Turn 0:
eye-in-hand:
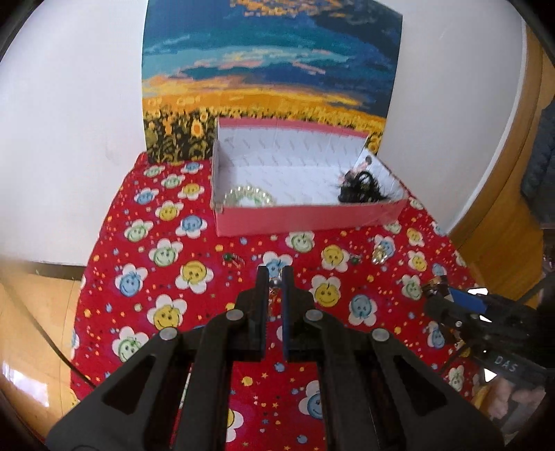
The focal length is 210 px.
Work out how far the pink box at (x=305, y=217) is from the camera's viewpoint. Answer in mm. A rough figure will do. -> 243
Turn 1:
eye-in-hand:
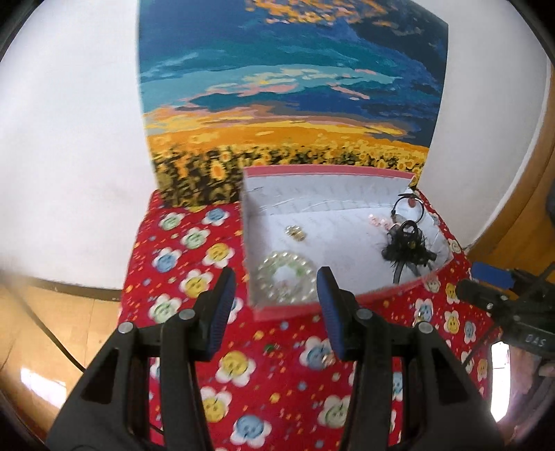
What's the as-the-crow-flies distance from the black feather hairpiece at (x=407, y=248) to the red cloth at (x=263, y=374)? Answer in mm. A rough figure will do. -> 233
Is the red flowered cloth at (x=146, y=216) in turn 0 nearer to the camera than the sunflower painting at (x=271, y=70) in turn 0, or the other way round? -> red flowered cloth
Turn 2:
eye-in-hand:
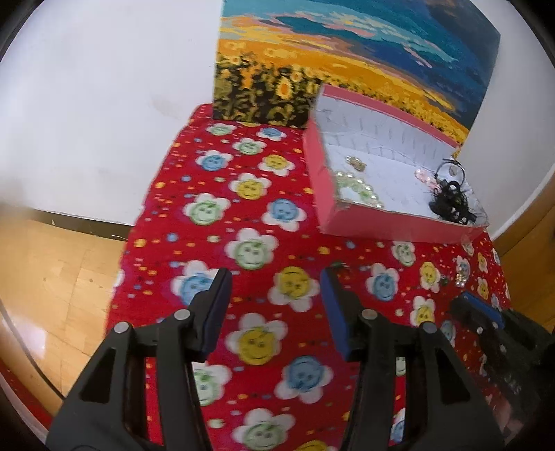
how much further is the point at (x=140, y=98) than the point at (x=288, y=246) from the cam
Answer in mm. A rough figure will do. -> 113
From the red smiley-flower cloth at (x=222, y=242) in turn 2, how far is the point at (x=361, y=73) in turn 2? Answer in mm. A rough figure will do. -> 295
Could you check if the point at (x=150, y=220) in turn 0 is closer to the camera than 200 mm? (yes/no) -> No.
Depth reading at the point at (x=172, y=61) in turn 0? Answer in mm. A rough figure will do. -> 245
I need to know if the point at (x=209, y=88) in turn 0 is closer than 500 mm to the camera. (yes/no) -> Yes.
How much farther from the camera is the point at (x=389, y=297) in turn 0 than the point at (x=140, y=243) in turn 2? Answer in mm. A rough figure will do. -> 54
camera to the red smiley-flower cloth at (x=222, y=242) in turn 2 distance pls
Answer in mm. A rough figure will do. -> 172
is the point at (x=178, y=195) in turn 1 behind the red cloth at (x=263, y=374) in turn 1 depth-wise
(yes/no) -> Yes.
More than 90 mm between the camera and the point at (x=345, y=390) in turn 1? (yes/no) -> Yes.
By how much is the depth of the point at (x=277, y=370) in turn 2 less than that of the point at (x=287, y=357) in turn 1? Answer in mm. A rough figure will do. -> 64
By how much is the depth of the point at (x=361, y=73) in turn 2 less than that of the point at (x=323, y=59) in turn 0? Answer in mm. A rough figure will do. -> 57
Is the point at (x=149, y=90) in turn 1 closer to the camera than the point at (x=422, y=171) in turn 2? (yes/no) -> Yes.
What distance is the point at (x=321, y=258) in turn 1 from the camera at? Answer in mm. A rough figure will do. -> 271
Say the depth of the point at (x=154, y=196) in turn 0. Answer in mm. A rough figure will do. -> 281
